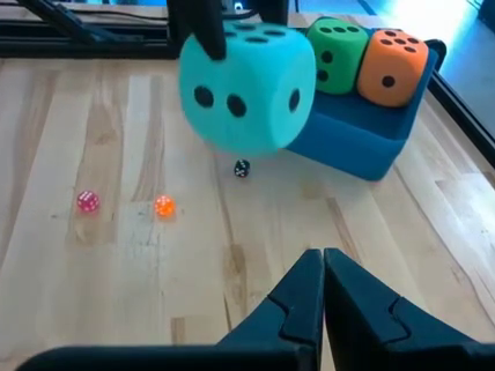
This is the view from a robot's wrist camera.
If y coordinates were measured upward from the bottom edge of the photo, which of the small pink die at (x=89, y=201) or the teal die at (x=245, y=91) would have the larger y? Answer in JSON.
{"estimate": "the teal die"}
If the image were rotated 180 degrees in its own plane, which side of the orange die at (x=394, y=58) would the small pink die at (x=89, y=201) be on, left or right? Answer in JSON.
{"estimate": "right"}
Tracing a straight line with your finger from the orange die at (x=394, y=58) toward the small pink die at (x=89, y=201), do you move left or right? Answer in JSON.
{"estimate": "left"}
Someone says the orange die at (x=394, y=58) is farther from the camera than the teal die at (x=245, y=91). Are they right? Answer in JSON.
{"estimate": "yes"}
